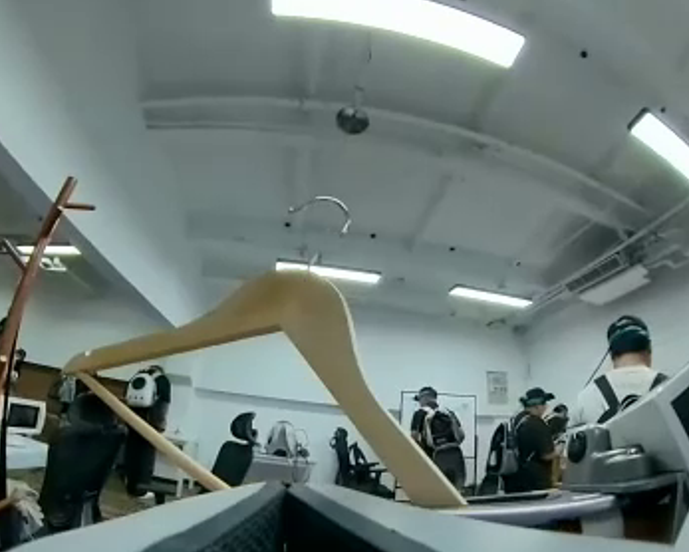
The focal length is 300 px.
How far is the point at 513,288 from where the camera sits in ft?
13.746

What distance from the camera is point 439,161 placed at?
8.788 feet

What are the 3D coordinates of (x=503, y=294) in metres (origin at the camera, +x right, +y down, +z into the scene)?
(1.955, 0.175, 3.648)

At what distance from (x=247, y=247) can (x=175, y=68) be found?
2.161m

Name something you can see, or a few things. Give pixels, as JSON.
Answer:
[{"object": "hanger", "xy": [296, 296]}]

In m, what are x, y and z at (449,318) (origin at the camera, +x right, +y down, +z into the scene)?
(1.747, 0.660, 4.963)

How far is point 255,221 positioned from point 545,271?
406.9cm

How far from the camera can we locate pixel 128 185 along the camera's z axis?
6.785ft

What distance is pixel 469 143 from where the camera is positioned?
2.631 metres

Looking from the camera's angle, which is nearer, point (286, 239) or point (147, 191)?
point (147, 191)

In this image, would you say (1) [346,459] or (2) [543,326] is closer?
(1) [346,459]

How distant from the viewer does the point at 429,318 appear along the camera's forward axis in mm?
4868

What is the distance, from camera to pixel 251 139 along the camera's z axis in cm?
246.2

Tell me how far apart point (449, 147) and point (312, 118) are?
3.933 ft

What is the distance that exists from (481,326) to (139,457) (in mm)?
5405

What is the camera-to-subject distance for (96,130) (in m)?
1.579

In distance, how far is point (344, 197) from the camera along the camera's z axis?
3313mm

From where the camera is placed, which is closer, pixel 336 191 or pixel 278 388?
pixel 336 191
